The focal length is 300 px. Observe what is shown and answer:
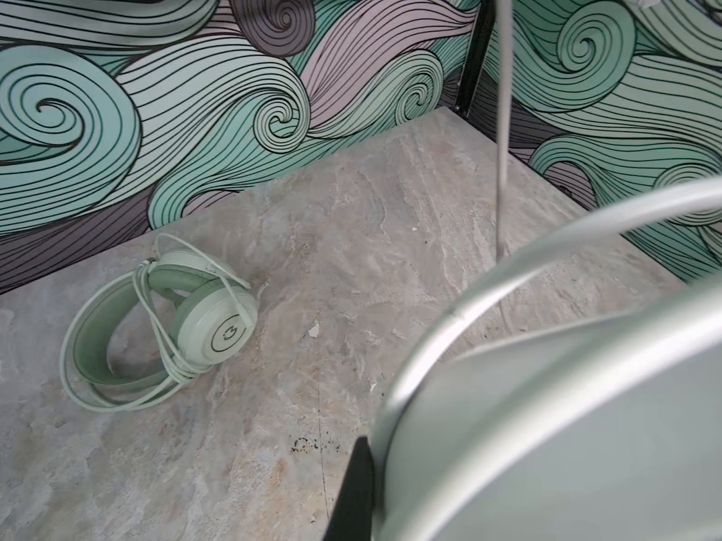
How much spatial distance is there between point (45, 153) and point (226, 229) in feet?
0.76

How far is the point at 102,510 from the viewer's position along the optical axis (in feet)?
1.11

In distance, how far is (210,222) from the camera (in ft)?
1.82

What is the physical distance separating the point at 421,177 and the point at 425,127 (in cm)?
16.7

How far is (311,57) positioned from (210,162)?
246 mm

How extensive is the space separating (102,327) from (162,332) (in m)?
0.14

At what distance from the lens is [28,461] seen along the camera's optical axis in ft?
1.19

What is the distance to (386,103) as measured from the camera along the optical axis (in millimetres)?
685

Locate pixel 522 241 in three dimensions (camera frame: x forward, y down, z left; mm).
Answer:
(541, -49, -296)

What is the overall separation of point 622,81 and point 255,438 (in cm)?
78.8

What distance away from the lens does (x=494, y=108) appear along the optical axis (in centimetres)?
74.3

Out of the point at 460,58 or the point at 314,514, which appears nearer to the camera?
the point at 314,514

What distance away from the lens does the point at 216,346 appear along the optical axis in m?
0.38

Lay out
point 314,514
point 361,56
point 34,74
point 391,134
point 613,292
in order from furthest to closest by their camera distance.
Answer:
point 391,134
point 361,56
point 613,292
point 34,74
point 314,514

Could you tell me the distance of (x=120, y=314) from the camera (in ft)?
1.44

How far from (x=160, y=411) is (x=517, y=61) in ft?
2.87

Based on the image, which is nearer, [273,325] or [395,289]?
[273,325]

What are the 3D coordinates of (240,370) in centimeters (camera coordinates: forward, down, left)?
(41.8, 12.7, 16.2)

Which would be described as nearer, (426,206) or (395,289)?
(395,289)

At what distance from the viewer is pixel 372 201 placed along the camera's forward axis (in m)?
0.59

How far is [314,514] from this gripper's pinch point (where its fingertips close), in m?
0.32

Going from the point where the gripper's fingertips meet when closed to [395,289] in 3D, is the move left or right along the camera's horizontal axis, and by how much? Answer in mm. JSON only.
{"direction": "right", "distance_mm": 51}

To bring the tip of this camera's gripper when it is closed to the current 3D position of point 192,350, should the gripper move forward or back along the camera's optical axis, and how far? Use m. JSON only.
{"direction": "forward", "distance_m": 0.263}

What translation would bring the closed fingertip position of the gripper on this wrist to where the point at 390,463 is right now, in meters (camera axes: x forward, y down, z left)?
(-0.019, -0.008, -0.003)

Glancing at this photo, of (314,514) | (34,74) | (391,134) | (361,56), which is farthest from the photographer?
(391,134)

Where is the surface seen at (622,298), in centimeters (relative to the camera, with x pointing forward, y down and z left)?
(48.0, 4.3, -43.4)

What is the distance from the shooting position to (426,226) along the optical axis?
55.8cm
